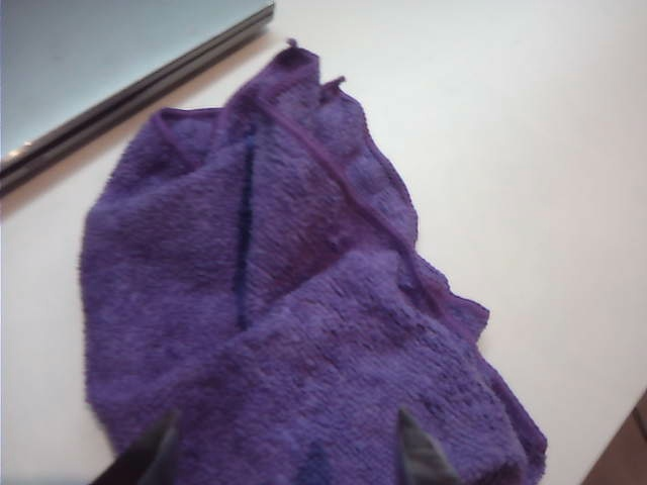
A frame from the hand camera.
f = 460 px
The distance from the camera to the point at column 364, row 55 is 30cm.
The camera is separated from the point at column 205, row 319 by 18cm.
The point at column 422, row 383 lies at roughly 16cm from the camera.
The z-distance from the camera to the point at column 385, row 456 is 15cm.
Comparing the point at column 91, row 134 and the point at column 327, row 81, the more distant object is the point at column 327, row 81.
